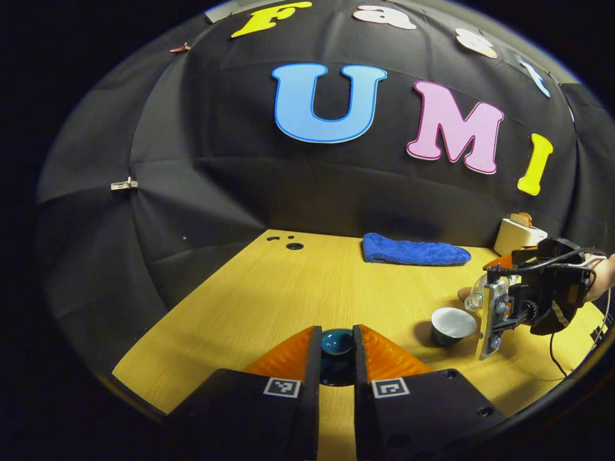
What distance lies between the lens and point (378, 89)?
428 millimetres

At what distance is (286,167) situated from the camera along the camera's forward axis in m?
0.60

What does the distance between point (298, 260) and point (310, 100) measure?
1.688ft

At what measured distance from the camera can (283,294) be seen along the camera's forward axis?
1.305ft

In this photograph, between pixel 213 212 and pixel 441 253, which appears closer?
pixel 441 253

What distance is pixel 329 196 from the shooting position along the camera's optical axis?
63.5 cm

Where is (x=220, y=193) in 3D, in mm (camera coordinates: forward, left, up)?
(667, 310, 150)

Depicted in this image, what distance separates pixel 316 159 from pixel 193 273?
0.64 metres

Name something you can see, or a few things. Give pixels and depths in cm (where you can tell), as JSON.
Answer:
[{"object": "uncovered teacup", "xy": [453, 325], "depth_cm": 22.8}, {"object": "folded blue towel", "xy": [415, 252], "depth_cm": 57.3}, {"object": "cable", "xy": [556, 362]}, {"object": "white toaster-like box", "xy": [519, 233]}, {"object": "dark teal teacup lid", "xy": [337, 346]}, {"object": "wooden table", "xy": [282, 289], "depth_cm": 41.8}]

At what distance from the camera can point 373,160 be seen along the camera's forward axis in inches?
21.54

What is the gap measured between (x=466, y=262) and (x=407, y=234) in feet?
0.78

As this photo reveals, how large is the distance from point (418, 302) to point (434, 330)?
134 mm

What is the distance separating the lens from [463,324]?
0.22m

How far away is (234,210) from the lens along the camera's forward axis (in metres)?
0.70

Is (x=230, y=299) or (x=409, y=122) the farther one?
(x=409, y=122)

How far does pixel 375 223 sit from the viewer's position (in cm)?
65.6

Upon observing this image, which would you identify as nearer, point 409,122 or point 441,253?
point 409,122

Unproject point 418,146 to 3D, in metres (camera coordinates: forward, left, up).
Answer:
(0.491, -0.313, 0.287)
